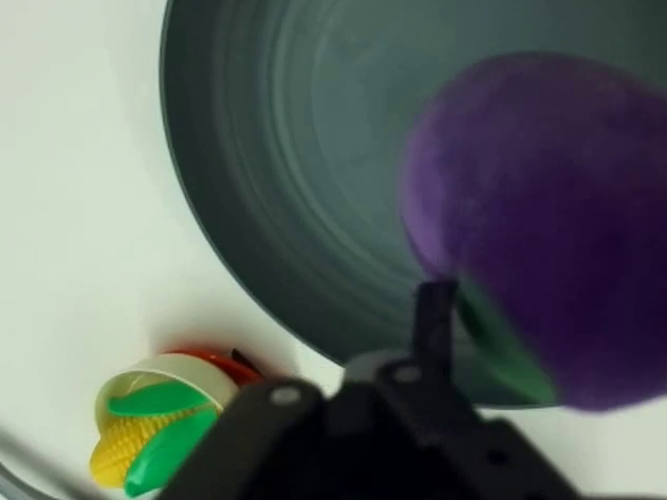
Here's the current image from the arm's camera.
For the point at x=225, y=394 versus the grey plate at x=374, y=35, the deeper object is the point at x=225, y=394.
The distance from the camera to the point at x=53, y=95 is 384 mm.
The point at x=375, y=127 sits 331 mm from the camera.
